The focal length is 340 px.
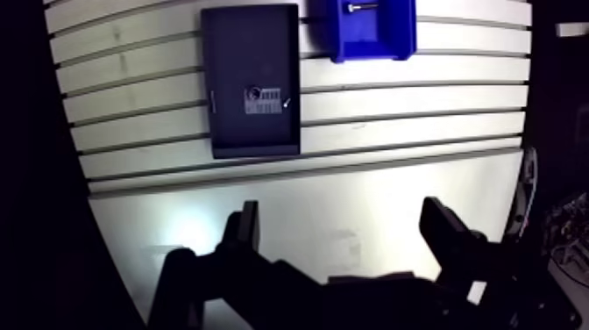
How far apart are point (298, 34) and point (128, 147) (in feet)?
1.018

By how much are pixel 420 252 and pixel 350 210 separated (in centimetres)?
18.6

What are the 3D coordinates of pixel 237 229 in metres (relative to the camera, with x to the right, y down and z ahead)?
(-0.019, 0.026, 0.139)

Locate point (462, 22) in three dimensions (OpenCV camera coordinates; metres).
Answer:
(0.283, -0.229, 0.436)

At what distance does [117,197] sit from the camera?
512mm

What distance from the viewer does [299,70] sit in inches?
16.94

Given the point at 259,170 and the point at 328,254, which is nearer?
the point at 259,170

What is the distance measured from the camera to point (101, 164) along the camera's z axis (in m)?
0.498

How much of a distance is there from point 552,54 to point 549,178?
2.575ft

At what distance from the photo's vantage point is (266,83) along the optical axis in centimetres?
45.6

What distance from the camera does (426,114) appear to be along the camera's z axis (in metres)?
0.499

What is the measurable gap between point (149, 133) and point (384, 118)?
36.0cm

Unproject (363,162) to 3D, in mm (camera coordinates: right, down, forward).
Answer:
(129, -9, 523)

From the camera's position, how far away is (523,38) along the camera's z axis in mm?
438

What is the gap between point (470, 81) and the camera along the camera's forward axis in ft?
1.563

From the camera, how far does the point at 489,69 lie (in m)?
0.463

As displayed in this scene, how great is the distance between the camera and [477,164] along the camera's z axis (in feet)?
1.719

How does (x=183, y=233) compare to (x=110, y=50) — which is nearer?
(x=110, y=50)

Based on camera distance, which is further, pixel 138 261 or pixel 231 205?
pixel 138 261

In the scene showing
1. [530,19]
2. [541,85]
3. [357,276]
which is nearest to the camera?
[530,19]

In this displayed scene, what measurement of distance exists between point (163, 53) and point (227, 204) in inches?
9.89

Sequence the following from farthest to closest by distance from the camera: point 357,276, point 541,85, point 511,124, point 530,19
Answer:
point 541,85 > point 357,276 > point 511,124 > point 530,19

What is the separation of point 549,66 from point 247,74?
180.5cm
